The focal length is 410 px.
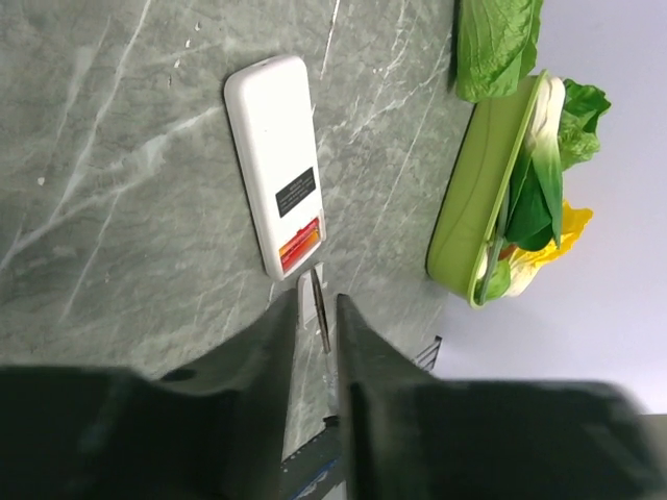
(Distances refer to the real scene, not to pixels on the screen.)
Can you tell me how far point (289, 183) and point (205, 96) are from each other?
0.223 feet

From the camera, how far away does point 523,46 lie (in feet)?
1.35

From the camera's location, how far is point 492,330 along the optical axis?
2.709ft

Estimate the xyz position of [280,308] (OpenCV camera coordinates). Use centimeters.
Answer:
(-1.5, 1.7, 12.4)

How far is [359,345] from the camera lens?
9.4cm

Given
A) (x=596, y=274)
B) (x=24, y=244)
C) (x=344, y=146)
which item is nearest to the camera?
(x=24, y=244)

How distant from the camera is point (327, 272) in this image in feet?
1.17

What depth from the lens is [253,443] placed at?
67 millimetres

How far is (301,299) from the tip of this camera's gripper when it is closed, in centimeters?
17.5

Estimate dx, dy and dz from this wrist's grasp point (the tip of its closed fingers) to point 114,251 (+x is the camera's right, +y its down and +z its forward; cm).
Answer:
(-9.1, -1.8, 3.0)

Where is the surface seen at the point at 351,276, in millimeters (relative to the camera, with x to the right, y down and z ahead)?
(19, 23, 401)

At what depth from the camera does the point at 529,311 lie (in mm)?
789

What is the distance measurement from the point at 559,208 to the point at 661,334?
1.225 ft

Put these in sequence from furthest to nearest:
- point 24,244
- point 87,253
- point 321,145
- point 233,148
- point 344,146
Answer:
point 344,146, point 321,145, point 233,148, point 87,253, point 24,244

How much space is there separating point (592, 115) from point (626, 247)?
0.834 feet

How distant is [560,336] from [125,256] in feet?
2.61

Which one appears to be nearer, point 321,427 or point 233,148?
point 233,148

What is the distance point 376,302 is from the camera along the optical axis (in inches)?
18.95

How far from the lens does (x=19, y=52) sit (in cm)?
13.1

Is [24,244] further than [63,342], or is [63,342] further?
[63,342]

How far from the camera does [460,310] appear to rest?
0.86 meters

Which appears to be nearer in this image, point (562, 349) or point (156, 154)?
point (156, 154)

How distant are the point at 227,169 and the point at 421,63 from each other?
0.860 feet

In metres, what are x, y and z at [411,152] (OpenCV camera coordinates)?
(0.085, -0.107, 0.437)

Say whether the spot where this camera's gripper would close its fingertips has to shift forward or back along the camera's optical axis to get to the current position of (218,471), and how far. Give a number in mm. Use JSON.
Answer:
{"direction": "back", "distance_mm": 91}

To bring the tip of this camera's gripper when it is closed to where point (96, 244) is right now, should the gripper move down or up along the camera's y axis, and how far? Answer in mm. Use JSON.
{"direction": "up", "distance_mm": 21}

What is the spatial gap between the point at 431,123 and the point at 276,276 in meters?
0.29
